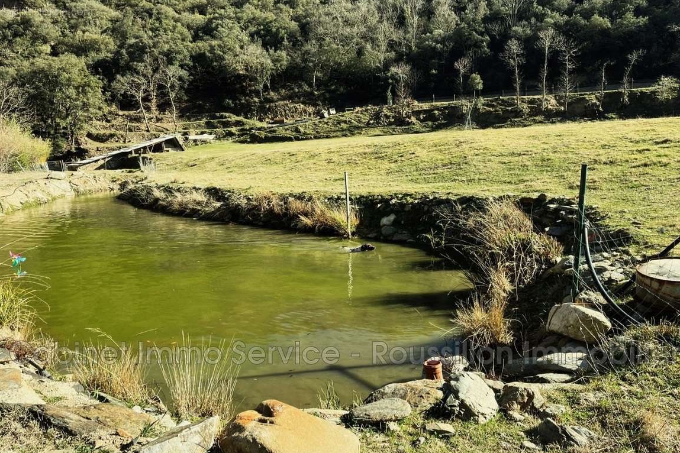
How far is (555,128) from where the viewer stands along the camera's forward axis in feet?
89.7

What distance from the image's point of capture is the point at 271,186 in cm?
2221

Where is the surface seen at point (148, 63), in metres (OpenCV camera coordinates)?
(-30.11, -25.59, 76.66)

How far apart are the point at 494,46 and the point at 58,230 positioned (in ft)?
250

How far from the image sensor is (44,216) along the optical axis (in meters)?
23.6

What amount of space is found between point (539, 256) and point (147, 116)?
70.0 metres

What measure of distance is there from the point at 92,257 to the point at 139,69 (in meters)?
68.6

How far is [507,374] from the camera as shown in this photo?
5.93m

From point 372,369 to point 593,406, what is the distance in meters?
2.99

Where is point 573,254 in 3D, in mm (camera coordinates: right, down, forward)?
(4382, 529, 9092)

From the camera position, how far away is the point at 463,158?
21334mm

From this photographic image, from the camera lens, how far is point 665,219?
392 inches

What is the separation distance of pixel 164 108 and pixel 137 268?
71.1 meters

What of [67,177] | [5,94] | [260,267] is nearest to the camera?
[260,267]

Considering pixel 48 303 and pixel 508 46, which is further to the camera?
pixel 508 46

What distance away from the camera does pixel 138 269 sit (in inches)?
510

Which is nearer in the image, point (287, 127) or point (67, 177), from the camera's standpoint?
point (67, 177)

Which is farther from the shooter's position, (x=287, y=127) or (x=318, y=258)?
(x=287, y=127)

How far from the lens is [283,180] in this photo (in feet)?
79.1

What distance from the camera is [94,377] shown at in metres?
5.74

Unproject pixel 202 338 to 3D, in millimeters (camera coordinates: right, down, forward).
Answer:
(-2280, 1863, 8087)

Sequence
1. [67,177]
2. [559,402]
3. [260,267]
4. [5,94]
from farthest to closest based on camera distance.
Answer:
[5,94] > [67,177] > [260,267] > [559,402]

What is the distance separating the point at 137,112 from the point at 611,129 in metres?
68.2
